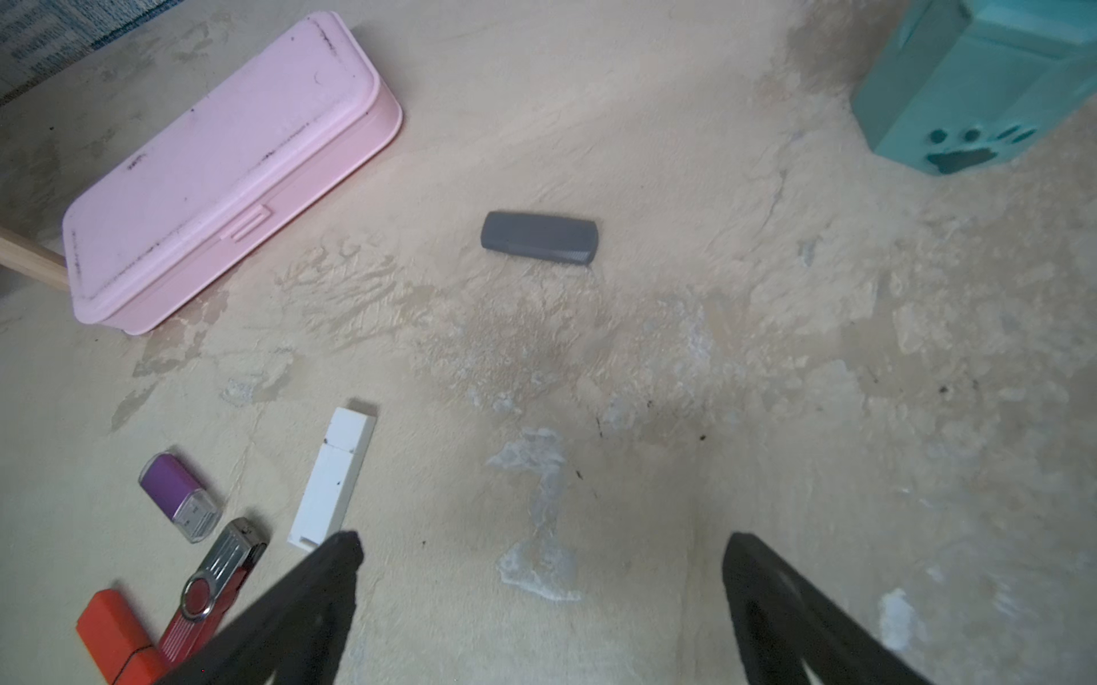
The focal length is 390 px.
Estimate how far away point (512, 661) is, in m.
0.140
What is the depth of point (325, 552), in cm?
8.6
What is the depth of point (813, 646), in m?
0.067
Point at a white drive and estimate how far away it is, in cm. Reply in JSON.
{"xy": [335, 477], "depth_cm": 16.9}
